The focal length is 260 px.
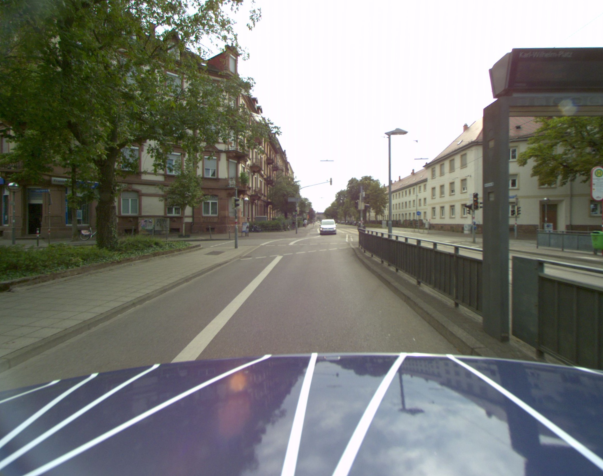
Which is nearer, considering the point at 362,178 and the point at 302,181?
the point at 302,181

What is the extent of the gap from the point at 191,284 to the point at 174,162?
2074cm

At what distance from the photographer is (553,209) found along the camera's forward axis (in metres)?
25.9

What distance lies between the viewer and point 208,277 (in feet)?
27.8

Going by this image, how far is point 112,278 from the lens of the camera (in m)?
7.55

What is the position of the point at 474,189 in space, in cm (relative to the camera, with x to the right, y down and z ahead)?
(1948, -552, 2832)

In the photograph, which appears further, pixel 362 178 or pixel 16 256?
pixel 362 178

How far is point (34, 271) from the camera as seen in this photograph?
6204mm

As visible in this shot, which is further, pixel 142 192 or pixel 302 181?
pixel 302 181

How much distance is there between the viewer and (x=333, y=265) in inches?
381

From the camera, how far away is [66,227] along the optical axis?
65.2ft

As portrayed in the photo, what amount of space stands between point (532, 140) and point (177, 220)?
1326 inches

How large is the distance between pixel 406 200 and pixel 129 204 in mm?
60897

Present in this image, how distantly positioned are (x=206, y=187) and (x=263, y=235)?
7117mm

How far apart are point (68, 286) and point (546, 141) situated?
37.5 meters

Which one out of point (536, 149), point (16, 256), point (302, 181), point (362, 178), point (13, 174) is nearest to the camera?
point (16, 256)

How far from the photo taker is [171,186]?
19.9m

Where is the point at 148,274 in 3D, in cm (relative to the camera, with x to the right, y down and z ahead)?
(-455, 106, 820)

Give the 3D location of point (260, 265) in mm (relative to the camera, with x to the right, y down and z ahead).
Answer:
(-1562, 1034, 10324)

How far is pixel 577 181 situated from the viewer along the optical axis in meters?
24.2

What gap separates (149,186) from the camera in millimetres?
23297

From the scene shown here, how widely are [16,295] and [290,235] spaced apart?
922 inches

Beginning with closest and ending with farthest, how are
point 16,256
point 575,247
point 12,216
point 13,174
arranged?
point 16,256 < point 575,247 < point 13,174 < point 12,216
